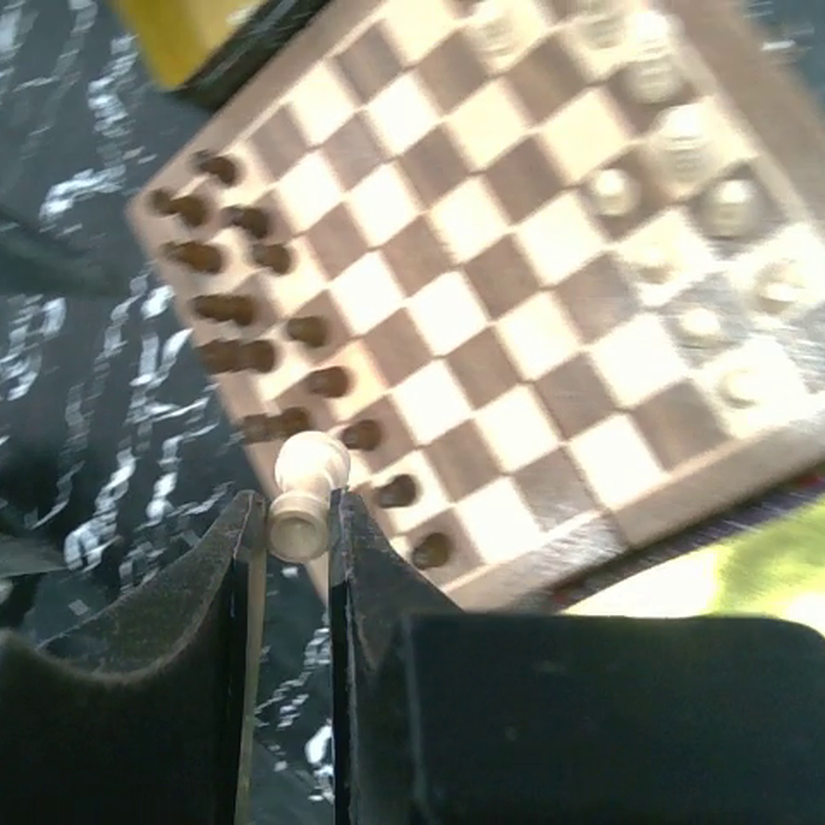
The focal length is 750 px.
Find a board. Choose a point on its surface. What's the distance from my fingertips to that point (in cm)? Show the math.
Where the fingertips would meet: pixel (296, 508), depth ≈ 14.9 cm
Board: pixel (611, 274), depth ≈ 30.9 cm
Ahead = object depth − fingertip depth = 30.9 − 14.9 = 16.0 cm
Right of the fingertips ≈ 12.2 cm
Down from the fingertips ≈ -7.8 cm
Distance = √(ahead² + right² + down²) = √(16.0² + 12.2² + (-7.8)²) = 21.6 cm
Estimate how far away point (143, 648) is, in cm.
7.3
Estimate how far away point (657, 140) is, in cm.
29.8
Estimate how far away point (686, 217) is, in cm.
29.5
